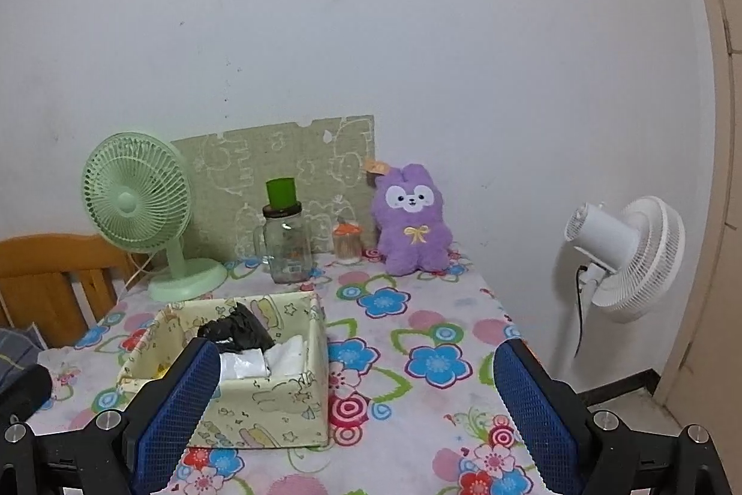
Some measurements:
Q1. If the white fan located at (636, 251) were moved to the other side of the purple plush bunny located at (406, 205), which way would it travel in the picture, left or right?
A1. Left.

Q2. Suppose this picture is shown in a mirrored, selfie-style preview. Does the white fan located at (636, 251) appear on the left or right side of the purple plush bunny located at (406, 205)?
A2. Left.

